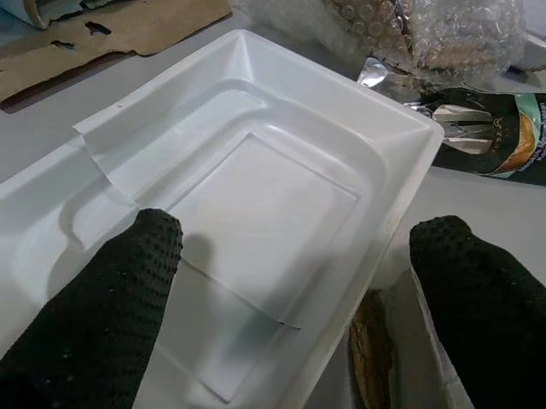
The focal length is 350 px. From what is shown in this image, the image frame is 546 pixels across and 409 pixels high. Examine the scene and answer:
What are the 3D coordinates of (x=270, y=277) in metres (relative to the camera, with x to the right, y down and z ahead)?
(-0.001, 0.028, 0.128)

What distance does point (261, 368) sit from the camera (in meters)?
0.11

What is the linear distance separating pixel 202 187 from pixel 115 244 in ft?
0.24

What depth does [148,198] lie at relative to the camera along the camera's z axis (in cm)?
13.8

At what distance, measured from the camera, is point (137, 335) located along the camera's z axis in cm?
7.1

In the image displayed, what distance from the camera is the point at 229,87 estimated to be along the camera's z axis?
168 millimetres

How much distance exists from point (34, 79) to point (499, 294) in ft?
0.70

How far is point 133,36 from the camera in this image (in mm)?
206

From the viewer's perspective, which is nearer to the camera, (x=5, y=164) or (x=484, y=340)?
(x=484, y=340)

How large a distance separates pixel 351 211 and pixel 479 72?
111mm

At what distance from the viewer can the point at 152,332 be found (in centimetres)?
7.8

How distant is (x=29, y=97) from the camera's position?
172mm

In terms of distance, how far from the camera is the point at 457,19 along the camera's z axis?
0.536 ft

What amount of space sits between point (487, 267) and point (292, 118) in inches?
4.60

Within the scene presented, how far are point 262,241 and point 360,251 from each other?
4.1cm

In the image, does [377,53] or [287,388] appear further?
[377,53]

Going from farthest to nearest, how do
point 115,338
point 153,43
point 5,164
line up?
point 153,43 > point 5,164 > point 115,338

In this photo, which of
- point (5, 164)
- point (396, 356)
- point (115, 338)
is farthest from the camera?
point (5, 164)

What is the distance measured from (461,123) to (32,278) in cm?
19.1

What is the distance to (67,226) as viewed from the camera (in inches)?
4.90

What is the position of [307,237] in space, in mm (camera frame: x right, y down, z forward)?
(14, 14, 141)

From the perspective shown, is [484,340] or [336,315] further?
[336,315]

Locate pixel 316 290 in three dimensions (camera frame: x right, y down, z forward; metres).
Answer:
(0.016, 0.032, 0.126)
